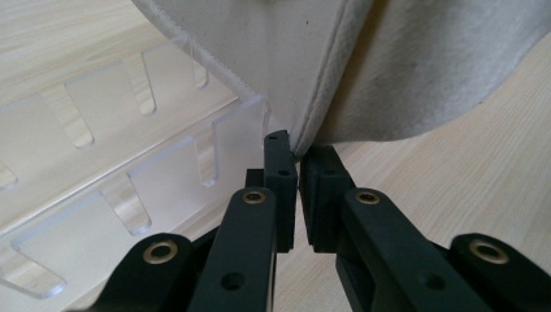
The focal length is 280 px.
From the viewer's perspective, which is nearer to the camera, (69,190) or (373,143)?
(69,190)

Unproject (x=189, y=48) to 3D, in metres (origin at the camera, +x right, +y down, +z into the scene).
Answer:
(-0.053, -0.066, 0.171)

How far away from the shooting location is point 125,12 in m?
0.286

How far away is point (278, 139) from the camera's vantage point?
11.3 cm

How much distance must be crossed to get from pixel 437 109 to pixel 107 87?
15.4 centimetres

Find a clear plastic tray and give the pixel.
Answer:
(130, 176)

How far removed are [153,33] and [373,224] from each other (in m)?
0.281

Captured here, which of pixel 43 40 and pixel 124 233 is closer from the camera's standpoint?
pixel 124 233

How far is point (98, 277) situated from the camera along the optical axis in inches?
5.31

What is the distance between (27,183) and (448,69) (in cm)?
20.2

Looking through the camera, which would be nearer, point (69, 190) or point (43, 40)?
point (69, 190)

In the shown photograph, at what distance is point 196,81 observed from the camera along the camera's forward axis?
19.1 centimetres

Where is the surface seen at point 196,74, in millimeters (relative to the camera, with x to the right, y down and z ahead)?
(-53, -54, 188)

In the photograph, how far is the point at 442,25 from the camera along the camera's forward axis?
0.250 feet

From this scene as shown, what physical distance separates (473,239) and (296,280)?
0.351 feet

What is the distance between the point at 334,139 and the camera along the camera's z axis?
10.6 cm

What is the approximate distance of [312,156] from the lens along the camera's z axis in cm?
9.7

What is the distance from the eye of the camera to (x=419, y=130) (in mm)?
94
